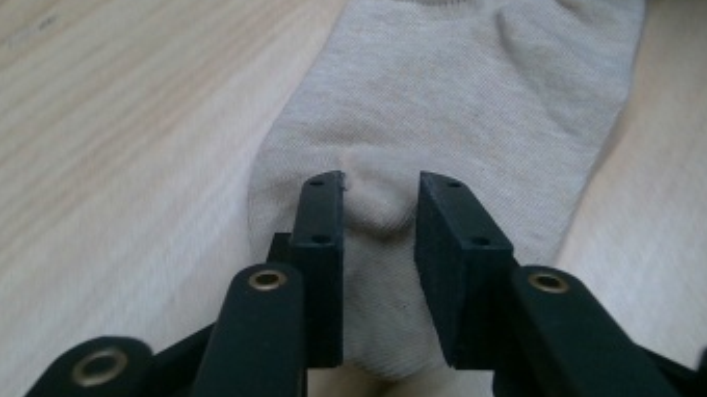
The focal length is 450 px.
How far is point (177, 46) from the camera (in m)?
0.141
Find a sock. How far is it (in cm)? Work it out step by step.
Pixel: (466, 84)
Opposite edges: (326, 47), (575, 201)
Size in pixels = √((575 - 326)² + (201 - 47)²) = 293 px
Actual size ≈ 7.8 cm
Depth = focal length · actual size / size in pixels = 450 · 7.8 / 293 = 12.0 cm
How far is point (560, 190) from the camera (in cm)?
10.4
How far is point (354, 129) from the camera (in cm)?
11.3
